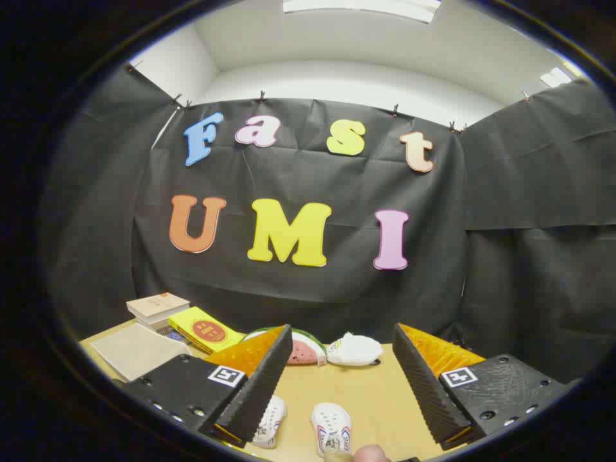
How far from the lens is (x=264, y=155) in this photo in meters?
0.963

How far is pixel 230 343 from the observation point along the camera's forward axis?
1.893 ft

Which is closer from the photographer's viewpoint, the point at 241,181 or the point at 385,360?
the point at 385,360

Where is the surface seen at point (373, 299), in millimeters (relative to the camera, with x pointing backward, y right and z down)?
(-854, 283, 356)

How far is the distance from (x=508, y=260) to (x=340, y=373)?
0.823 m

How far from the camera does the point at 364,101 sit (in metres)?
0.975

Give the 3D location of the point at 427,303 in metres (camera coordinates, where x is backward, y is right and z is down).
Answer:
(-0.824, 0.565, 0.413)

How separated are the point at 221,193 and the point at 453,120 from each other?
1495 mm

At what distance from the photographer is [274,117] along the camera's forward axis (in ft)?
3.261

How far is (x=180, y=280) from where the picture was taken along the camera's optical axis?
0.888m

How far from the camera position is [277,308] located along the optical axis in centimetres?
85.4

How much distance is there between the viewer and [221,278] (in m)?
0.887

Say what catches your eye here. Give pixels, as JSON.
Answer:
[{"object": "wooden table", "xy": [376, 391]}]

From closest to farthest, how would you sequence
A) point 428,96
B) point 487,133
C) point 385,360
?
1. point 385,360
2. point 487,133
3. point 428,96

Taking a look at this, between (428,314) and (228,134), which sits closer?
(428,314)

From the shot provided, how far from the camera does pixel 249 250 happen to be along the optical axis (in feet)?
2.982

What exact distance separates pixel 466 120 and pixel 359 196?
1079 millimetres

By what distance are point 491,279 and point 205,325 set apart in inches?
46.86
